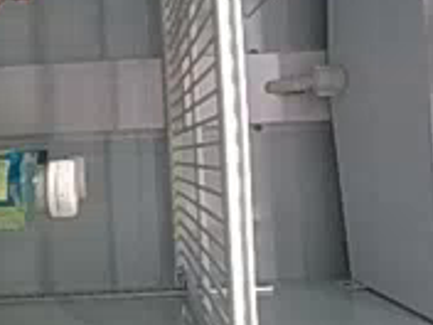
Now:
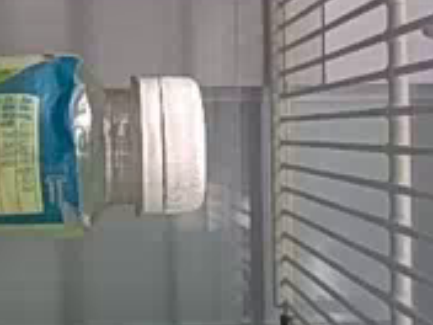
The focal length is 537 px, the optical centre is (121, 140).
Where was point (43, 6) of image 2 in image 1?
[22, 81]
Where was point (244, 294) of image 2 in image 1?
[160, 263]
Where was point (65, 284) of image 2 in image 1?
[42, 260]
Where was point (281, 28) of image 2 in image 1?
[171, 92]
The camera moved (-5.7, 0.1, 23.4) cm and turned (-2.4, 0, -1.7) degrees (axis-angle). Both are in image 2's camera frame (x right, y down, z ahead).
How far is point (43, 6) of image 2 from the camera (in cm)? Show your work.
Match in image 1: (22, 81)
Lens distortion: small
Corrected for the turn = (22, 81) rotated by (2.4, 0, 1.7) degrees = (24, 55)
Disparity in y = 55 - 6 = 49 px
Pixels from centre = 55 - 140 = -85 px
Depth = (focal length * move down - pixels from centre * move ahead) / disparity = (537 * 0.1 - (-85) * 23.4) / 49 = (53.7 - (-1989)) / 49 = 2042.7 / 49 = 41.7 cm
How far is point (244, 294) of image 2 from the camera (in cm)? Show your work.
Match in image 1: (160, 263)
Lens distortion: small
Corrected for the turn = (160, 263) rotated by (2.4, 0, 1.7) degrees = (156, 241)
Disparity in x = 156 - 244 = -88 px
Pixels from centre = 156 - 121 = 35 px
Depth = (focal length * move right - pixels from centre * move ahead) / disparity = (537 * (-5.7) - 35 * 23.4) / (-88) = (-3060.9 - 819) / (-88) = -3879.9 / (-88) = 44.1 cm
